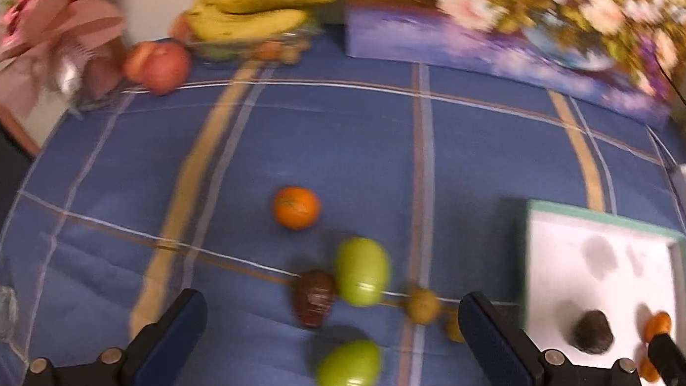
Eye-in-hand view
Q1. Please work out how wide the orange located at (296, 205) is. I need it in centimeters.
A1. around 3.8 cm

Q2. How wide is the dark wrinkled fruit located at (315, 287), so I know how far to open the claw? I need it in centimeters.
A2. around 3.0 cm

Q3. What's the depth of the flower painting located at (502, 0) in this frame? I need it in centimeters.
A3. around 26.3 cm

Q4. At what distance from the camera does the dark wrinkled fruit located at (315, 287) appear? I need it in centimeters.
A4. around 20.7 cm

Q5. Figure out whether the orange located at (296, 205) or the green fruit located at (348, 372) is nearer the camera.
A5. the green fruit

